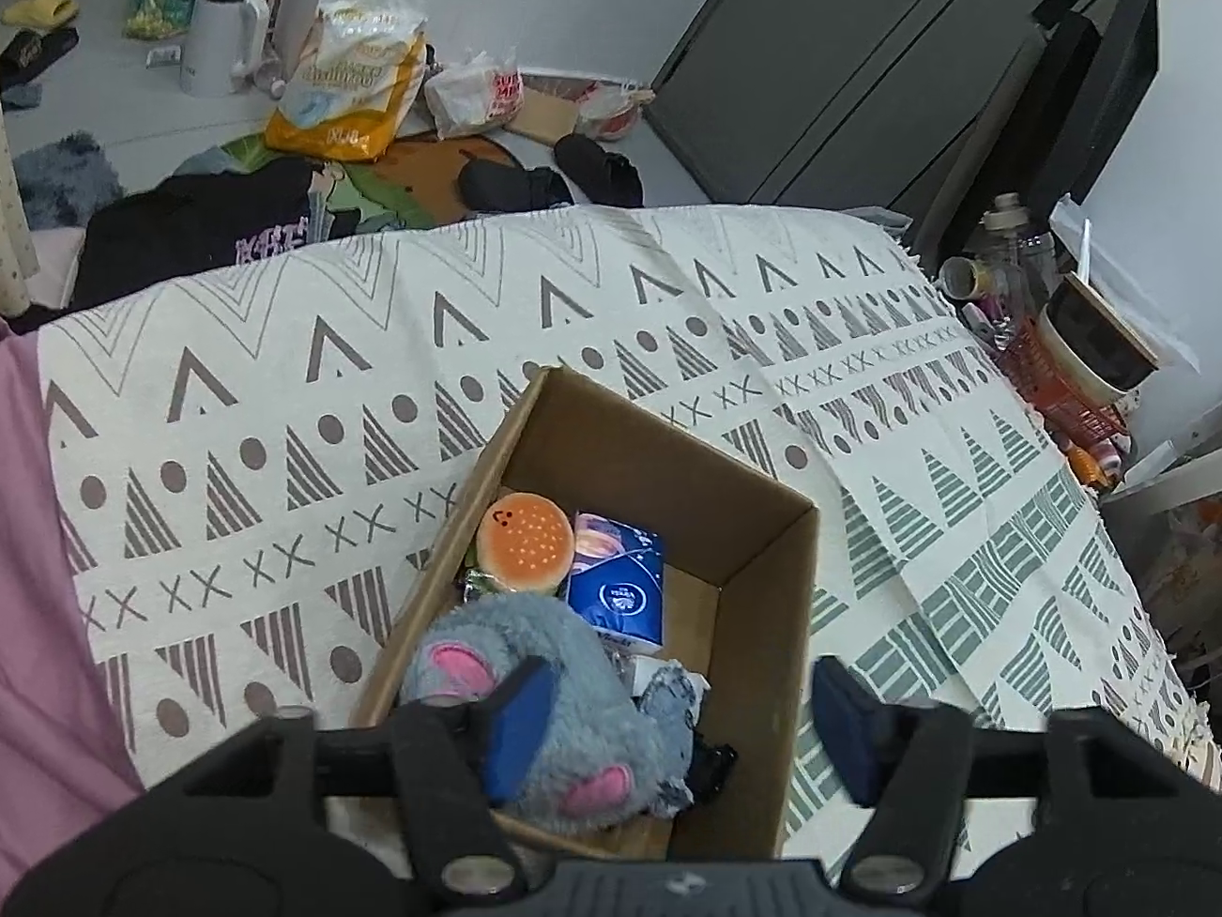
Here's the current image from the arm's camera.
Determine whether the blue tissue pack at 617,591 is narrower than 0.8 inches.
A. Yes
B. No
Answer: B
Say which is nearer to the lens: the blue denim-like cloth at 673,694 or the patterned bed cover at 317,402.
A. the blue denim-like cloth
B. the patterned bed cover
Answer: A
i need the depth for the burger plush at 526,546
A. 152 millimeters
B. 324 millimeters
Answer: B
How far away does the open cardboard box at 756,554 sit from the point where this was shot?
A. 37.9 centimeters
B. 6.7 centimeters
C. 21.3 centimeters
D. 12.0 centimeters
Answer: A
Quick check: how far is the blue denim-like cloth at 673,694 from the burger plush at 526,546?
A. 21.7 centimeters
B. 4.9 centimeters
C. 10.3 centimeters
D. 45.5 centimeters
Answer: C
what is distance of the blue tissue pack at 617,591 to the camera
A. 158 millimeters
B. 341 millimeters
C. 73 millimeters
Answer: B
